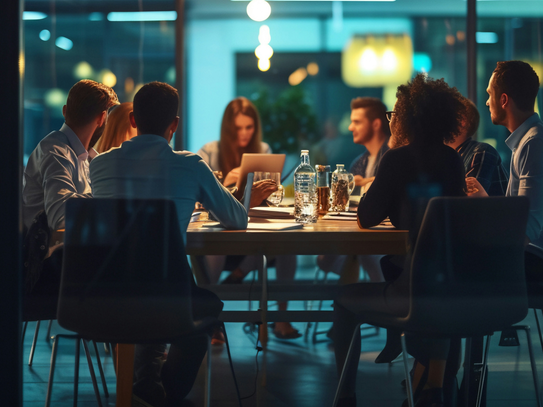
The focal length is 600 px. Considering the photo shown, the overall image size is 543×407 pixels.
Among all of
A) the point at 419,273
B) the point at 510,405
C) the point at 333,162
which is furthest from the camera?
the point at 333,162

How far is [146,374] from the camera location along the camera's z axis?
2269 mm

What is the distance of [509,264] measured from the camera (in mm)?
1791

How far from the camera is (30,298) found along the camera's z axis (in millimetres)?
1824

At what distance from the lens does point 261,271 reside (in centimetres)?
321

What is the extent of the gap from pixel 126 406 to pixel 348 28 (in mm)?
4320

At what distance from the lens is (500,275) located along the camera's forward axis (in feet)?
5.89

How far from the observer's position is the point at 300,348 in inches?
123

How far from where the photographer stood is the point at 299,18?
18.0ft

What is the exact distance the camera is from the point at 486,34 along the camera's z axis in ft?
14.0

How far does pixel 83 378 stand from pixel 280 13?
4013mm

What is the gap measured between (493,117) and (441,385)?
3.38ft

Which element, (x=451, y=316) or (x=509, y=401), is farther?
(x=509, y=401)

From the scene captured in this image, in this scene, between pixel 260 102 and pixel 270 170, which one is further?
pixel 260 102

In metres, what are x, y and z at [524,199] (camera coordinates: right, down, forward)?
(0.72, -0.01, 1.73)

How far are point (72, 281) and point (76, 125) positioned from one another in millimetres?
789

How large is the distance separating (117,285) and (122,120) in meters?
1.19

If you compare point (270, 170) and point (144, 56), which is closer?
point (270, 170)

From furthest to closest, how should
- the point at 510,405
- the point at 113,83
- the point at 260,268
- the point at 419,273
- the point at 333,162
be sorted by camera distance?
the point at 333,162 > the point at 113,83 > the point at 260,268 > the point at 510,405 > the point at 419,273

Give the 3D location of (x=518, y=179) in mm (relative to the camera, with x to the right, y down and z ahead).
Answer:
(858, -82, 2105)

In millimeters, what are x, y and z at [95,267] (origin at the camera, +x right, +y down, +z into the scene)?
(-514, 186, 1733)

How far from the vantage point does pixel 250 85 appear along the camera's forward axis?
5513mm

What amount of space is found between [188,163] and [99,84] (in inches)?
31.1
